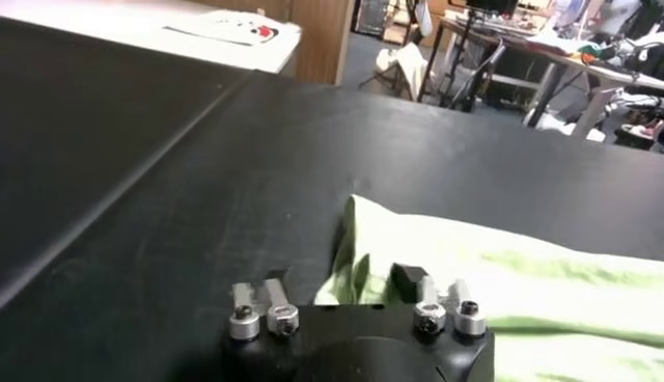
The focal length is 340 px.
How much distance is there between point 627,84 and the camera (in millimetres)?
1375

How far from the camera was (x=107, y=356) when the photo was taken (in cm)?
16.4

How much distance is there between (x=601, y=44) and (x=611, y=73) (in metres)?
1.261

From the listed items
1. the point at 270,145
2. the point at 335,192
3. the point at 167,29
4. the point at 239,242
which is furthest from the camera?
the point at 167,29

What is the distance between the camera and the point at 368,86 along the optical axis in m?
3.422

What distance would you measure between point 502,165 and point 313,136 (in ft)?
0.825

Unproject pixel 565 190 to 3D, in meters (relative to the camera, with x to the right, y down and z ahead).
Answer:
(0.291, -0.002, 0.421)

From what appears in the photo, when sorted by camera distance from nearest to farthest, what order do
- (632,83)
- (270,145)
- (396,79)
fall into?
(270,145) → (632,83) → (396,79)

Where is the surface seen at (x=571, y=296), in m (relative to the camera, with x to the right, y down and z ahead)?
(0.167, 0.073, 0.237)

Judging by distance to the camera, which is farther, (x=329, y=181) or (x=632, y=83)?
(x=632, y=83)

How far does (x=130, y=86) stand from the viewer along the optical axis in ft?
1.423

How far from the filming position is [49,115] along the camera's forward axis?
1.113 ft

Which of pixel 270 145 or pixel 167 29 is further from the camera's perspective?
pixel 167 29

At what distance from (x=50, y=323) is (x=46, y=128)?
0.759ft

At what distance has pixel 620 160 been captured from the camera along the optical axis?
0.543 meters

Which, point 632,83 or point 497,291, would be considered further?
point 632,83

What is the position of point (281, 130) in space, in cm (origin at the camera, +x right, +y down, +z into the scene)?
(-6.1, -7.4, 41.0)

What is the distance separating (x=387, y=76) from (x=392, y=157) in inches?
134.89

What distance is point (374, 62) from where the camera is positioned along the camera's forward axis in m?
4.317

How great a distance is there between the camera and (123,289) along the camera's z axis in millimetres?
195

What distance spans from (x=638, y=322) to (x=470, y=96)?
2190 millimetres

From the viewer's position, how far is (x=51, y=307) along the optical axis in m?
0.179

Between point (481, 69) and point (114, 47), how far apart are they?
201.8cm
